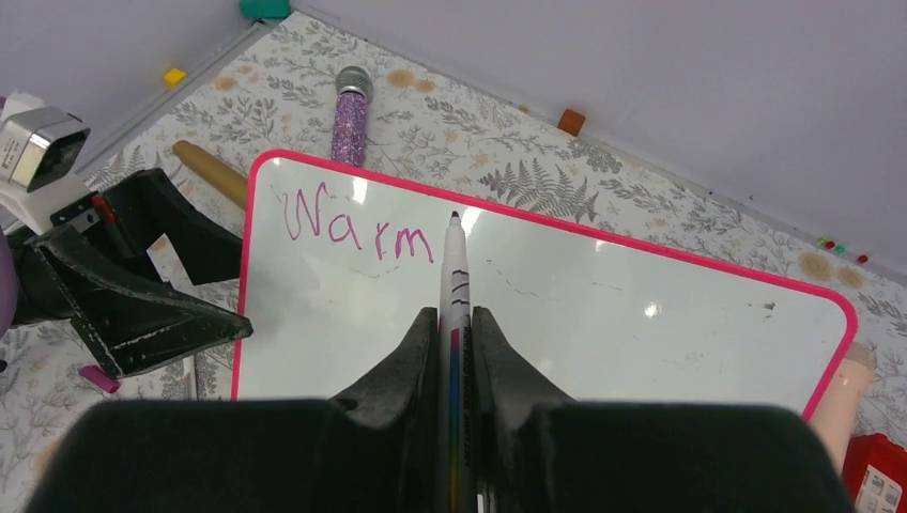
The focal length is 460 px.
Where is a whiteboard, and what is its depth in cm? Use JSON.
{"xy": [641, 321], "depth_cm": 31.2}
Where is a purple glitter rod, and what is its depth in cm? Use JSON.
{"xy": [351, 82], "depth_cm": 62.4}
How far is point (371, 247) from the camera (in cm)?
33.0
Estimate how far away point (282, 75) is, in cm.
68.8
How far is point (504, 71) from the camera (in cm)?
65.7
